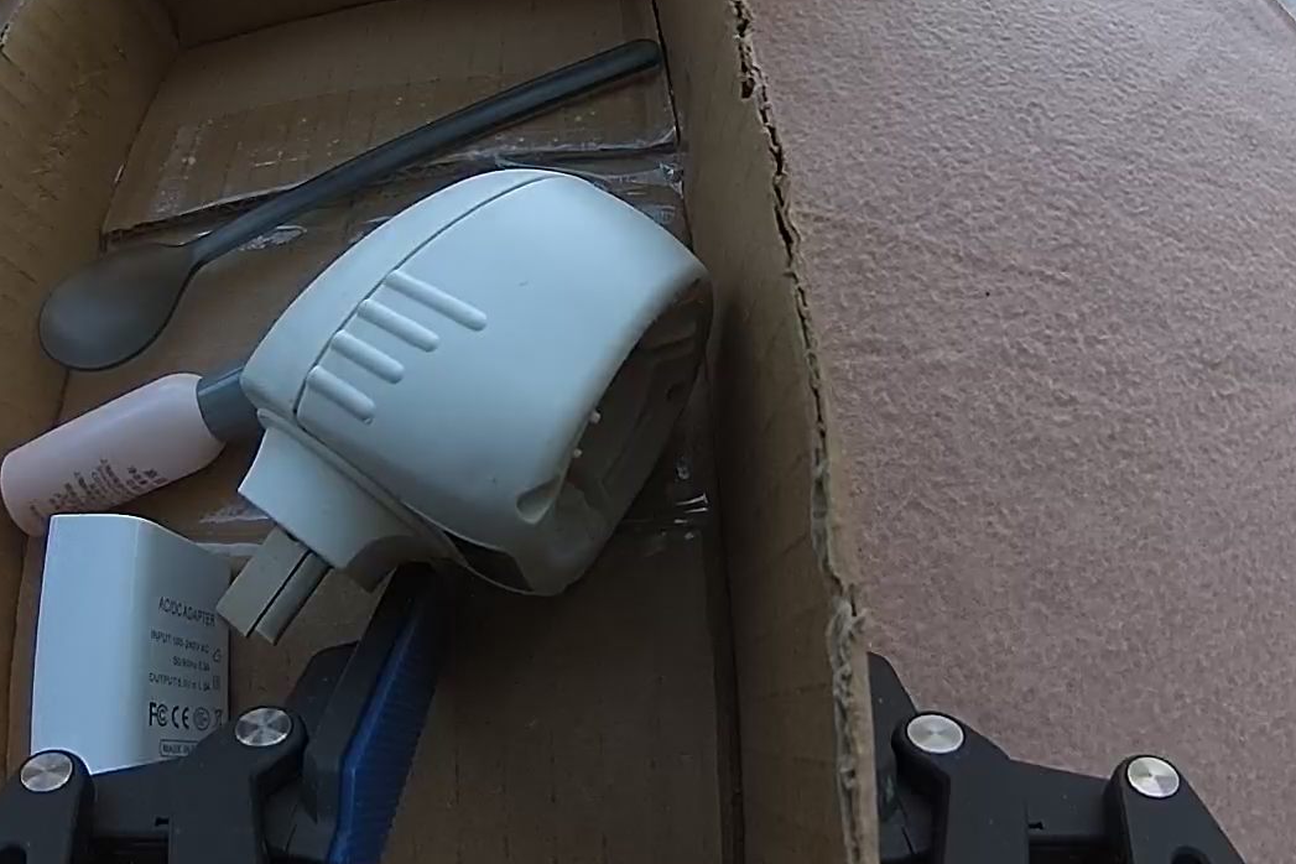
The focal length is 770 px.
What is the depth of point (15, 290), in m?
0.14
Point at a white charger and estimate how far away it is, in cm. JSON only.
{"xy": [480, 379], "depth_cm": 8.6}
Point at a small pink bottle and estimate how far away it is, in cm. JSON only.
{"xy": [164, 428], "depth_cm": 13.0}
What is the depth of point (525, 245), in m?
0.10
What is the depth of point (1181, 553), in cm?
11.8
